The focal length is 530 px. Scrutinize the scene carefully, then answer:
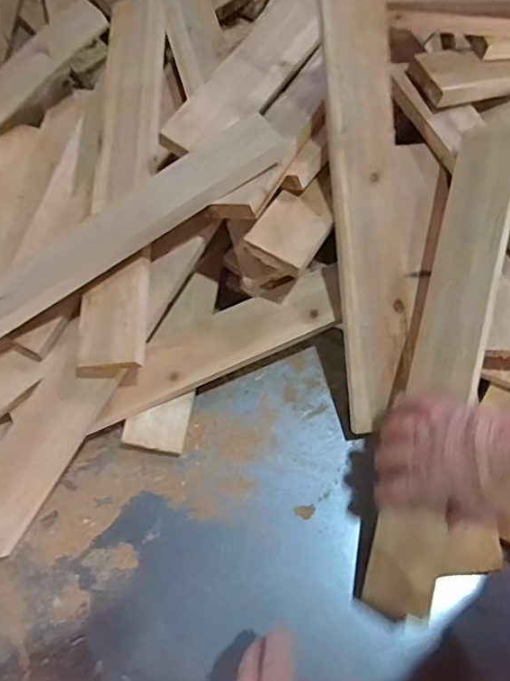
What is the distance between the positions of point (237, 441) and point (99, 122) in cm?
43.3

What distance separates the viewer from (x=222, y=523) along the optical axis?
1.928ft

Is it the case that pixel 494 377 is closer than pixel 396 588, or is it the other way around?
pixel 396 588

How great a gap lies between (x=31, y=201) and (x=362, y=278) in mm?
442

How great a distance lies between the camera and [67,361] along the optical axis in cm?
60.3

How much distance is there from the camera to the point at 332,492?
59.8 centimetres

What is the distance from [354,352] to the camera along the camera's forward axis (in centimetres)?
59.0

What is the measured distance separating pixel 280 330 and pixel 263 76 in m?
0.32

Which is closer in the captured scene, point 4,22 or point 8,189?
point 8,189

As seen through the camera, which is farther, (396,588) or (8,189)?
(8,189)

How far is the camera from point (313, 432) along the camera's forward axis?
0.63 meters

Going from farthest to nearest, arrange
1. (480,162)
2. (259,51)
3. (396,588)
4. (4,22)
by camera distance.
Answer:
(4,22) → (259,51) → (480,162) → (396,588)

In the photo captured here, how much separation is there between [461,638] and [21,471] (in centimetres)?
50.7

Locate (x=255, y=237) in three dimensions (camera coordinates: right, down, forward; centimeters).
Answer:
(0.1, -10.8, 57.6)

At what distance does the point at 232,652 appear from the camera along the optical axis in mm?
525

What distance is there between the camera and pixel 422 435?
0.47 meters

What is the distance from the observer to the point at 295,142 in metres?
0.61

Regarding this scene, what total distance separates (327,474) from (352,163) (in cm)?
35.0

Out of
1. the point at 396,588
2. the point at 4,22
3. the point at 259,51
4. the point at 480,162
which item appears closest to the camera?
the point at 396,588

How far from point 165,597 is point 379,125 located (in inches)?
22.12

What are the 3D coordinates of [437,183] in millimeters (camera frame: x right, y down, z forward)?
(221, -188, 643)

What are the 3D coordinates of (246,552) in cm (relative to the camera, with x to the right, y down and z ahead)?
(-1.0, 23.9, 57.3)

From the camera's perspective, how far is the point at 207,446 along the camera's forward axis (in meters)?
0.63
